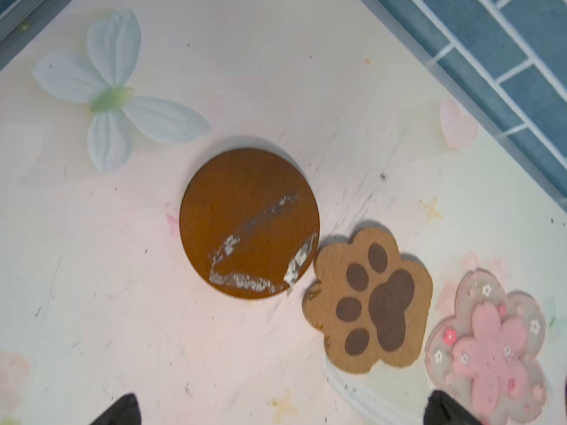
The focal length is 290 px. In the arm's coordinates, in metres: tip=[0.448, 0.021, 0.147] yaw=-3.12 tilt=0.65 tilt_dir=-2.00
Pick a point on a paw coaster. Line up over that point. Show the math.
Paw coaster: pixel (368, 300)
Going straight down, the gripper lands at: (222, 324)
Offset right in the image ≈ 0.127 m
Offset up in the image ≈ 0.013 m
Image right, in the arm's axes = (cos(yaw), sin(yaw)) = (cos(-3.12), sin(-3.12)) = (-1.000, -0.022)
Image up, in the arm's axes = (-sin(yaw), cos(yaw)) = (0.022, -1.000)
Move = offset right · image right + offset up · image up = 0.127 · (-1.000, -0.022) + 0.013 · (0.022, -1.000) = (-0.127, -0.016) m
Goal = tip + move = (0.448, 0.021) + (-0.127, -0.016) = (0.321, 0.005) m
Distance to move = √((-0.127)² + (-0.016)²) = 0.128 m
Lined up before moving (within 0.02 m)? 0.128 ≥ 0.02, so no
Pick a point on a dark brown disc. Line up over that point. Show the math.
Dark brown disc: pixel (250, 227)
Going straight down, the gripper lands at: (222, 324)
Offset right in the image ≈ 0.019 m
Offset up in the image ≈ 0.070 m
Image right, in the arm's axes = (cos(yaw), sin(yaw)) = (cos(-3.12), sin(-3.12)) = (-1.000, -0.022)
Image up, in the arm's axes = (-sin(yaw), cos(yaw)) = (0.022, -1.000)
Move = offset right · image right + offset up · image up = 0.019 · (-1.000, -0.022) + 0.070 · (0.022, -1.000) = (-0.017, -0.070) m
Goal = tip + move = (0.448, 0.021) + (-0.017, -0.070) = (0.431, -0.049) m
Distance to move = √((-0.017)² + (-0.070)²) = 0.072 m
Lined up before moving (within 0.02 m)? 0.072 ≥ 0.02, so no
